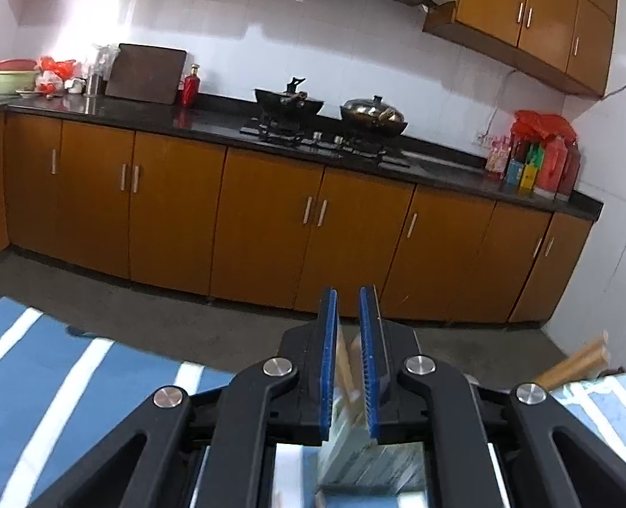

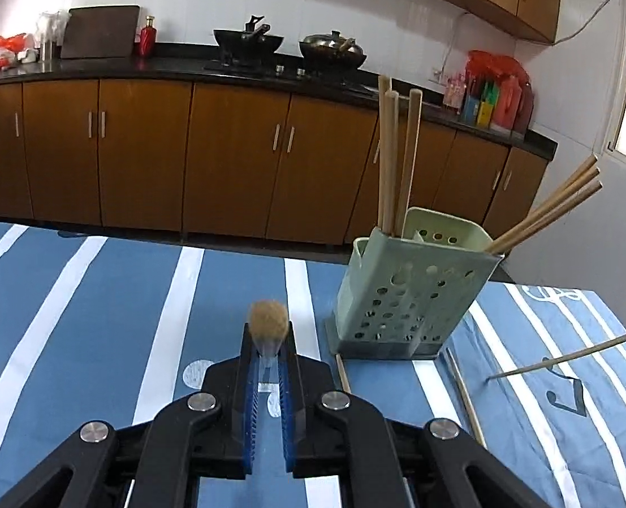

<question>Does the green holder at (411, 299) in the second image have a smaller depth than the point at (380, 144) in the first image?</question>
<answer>Yes</answer>
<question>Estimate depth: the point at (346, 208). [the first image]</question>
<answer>1.38 m</answer>
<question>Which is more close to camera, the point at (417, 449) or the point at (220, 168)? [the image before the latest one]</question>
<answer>The point at (417, 449)</answer>
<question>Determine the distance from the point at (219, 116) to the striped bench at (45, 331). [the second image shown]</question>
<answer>1.14 m</answer>
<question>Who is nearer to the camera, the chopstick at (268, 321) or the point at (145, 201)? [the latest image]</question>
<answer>The chopstick at (268, 321)</answer>
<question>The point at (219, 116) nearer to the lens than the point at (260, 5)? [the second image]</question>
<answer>Yes</answer>
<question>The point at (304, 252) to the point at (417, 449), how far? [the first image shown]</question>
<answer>1.21 m</answer>
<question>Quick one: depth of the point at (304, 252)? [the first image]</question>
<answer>1.46 m</answer>
